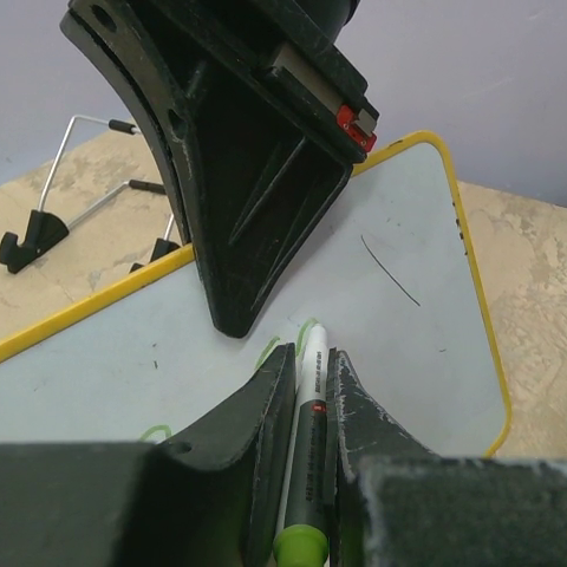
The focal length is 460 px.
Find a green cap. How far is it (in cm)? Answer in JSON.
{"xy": [301, 546], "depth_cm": 8.5}
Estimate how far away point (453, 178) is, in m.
0.250
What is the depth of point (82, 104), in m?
0.655
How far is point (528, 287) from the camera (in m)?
0.417
